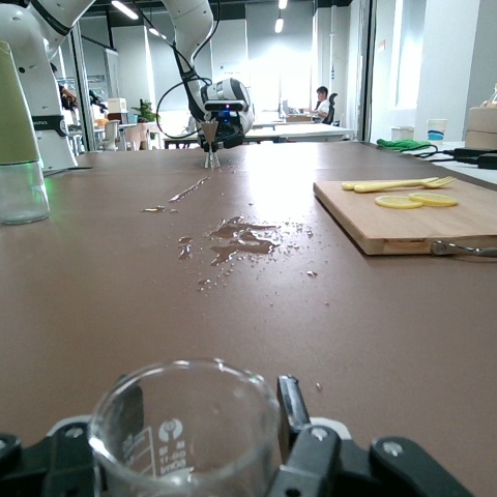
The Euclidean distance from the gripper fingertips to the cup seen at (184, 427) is 1.6 centimetres.
